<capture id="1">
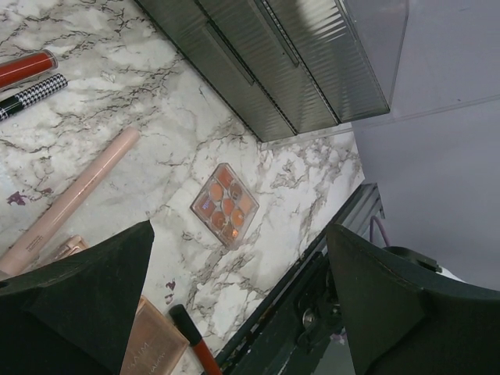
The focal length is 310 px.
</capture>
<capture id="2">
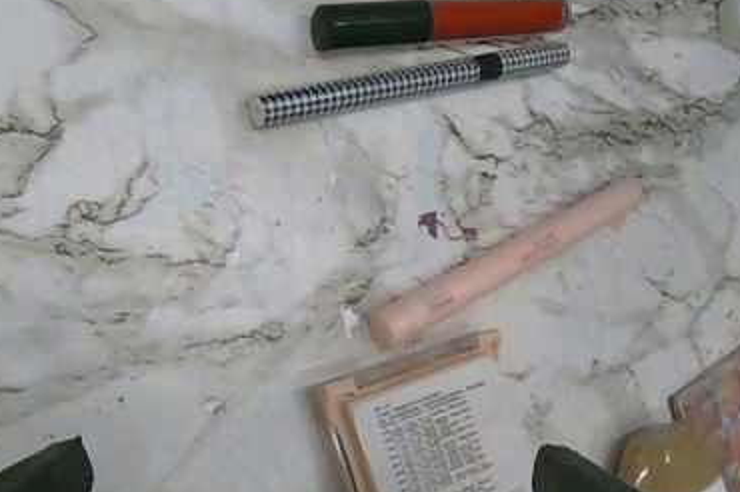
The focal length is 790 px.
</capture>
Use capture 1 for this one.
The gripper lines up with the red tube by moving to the left.
